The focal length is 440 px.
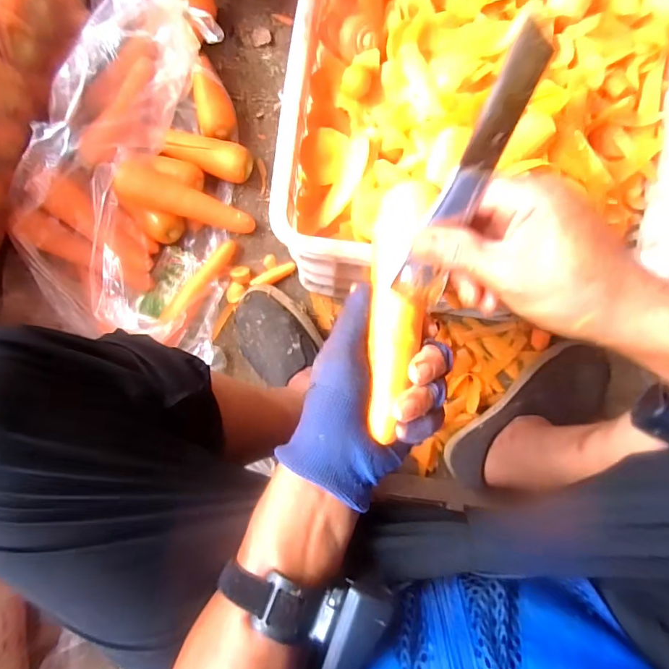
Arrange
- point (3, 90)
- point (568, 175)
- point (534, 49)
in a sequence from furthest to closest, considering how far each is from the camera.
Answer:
1. point (3, 90)
2. point (568, 175)
3. point (534, 49)

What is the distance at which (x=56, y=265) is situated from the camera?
583 mm

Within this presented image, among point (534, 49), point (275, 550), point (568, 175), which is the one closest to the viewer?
point (534, 49)

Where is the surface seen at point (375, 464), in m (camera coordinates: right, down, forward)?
(0.027, 0.089, 0.308)

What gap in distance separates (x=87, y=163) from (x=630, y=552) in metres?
0.70

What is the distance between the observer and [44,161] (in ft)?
1.70

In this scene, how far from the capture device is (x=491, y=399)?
662 millimetres

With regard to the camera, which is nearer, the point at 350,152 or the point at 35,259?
the point at 350,152

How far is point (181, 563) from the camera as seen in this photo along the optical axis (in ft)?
1.03

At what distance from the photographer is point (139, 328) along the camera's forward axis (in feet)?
1.87

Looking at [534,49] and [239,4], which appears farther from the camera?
[239,4]

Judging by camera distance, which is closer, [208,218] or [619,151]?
[619,151]

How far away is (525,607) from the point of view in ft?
1.06

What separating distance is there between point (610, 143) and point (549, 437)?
1.020 feet

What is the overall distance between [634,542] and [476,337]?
36.7 centimetres

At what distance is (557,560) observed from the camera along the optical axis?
0.33 meters

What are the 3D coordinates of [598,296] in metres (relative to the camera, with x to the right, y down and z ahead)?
(0.143, -0.021, 0.248)

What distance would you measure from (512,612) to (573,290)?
22.8cm

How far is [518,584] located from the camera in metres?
0.34

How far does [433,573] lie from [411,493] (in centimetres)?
30.6

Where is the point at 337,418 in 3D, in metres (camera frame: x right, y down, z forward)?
(0.001, 0.057, 0.301)

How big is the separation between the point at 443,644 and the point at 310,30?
1.646ft

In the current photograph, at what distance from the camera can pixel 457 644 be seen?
11.66 inches
